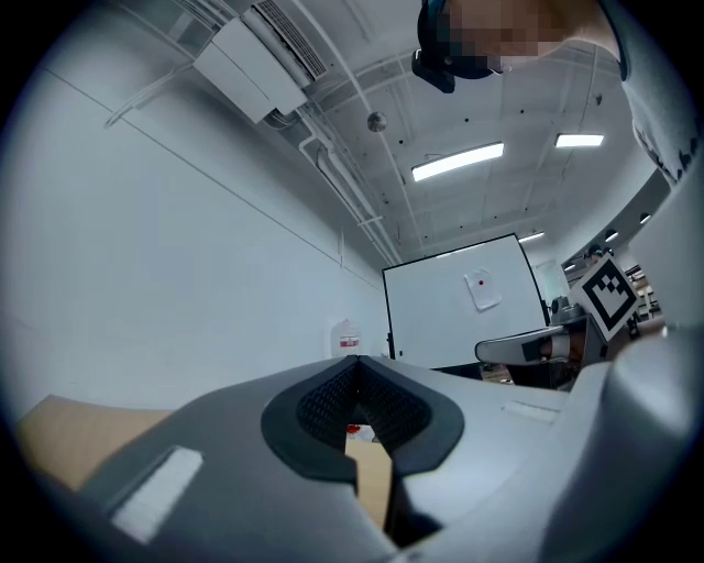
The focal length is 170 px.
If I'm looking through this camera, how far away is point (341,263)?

That's 215.0 centimeters.

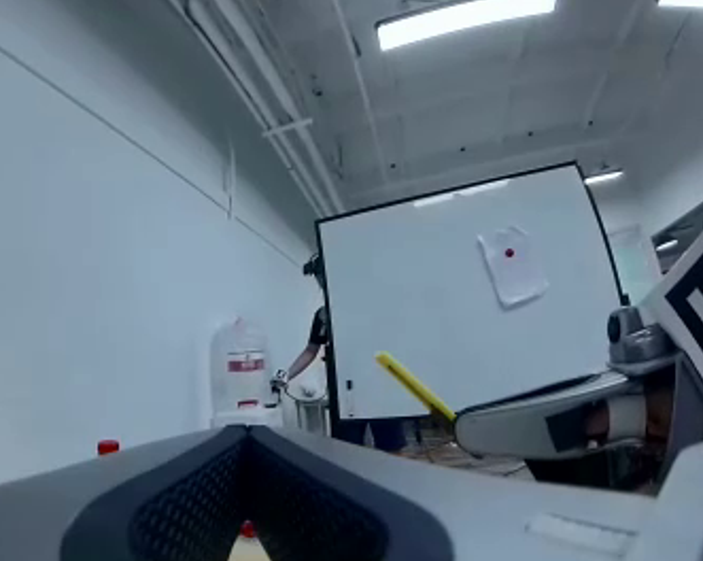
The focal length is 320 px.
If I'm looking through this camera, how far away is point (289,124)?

That's 197.0 centimeters.

